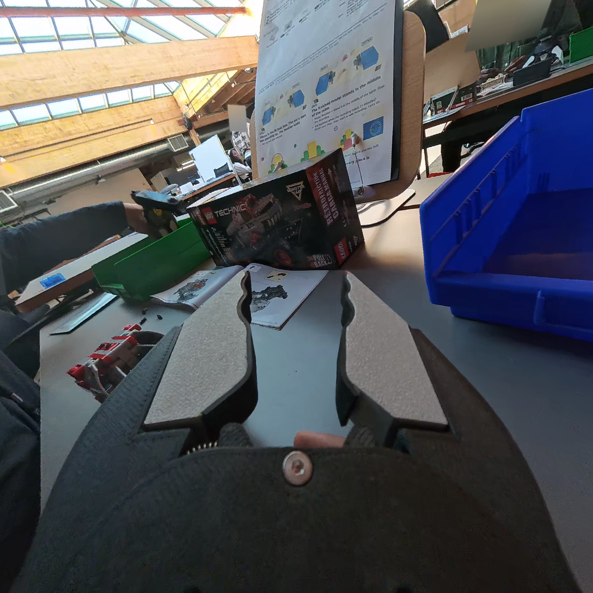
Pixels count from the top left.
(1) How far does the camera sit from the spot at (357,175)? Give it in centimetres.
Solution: ~39.1 cm
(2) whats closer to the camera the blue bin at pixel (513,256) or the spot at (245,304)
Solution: the spot at (245,304)
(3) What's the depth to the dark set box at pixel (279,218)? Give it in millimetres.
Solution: ~362 mm
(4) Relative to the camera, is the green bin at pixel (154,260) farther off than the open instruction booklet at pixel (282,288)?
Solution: yes
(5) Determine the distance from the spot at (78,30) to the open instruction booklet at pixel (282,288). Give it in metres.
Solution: ~7.659 m
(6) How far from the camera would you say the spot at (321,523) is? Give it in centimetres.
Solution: ~4.3 cm
